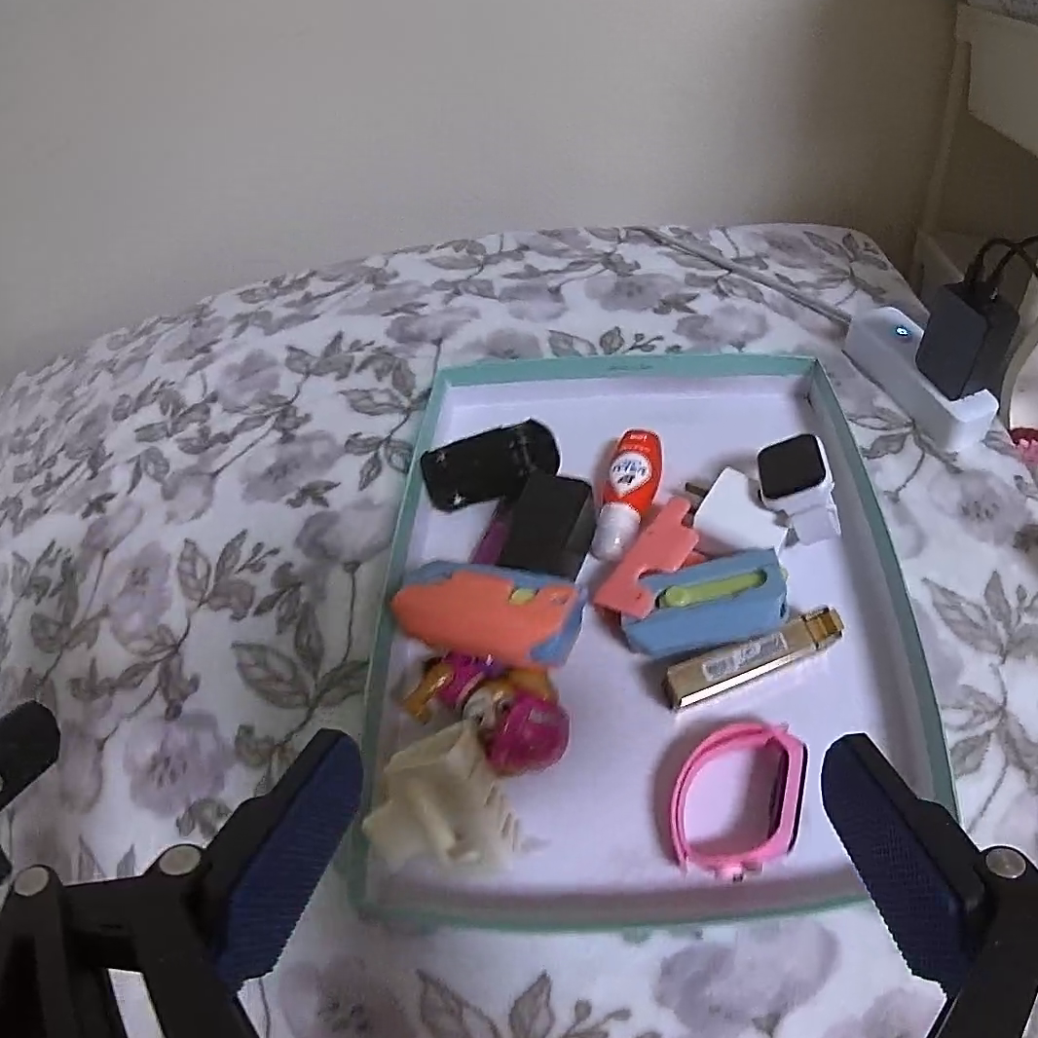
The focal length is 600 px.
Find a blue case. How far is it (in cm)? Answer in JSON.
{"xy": [703, 611], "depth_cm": 23.7}
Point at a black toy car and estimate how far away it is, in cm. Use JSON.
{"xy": [487, 463], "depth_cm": 29.4}
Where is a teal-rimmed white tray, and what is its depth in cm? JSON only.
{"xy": [890, 582], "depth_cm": 25.3}
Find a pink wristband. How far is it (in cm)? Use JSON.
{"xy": [737, 798], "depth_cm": 22.4}
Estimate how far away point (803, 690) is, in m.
0.248
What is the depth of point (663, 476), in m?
0.319
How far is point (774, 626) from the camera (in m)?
0.235
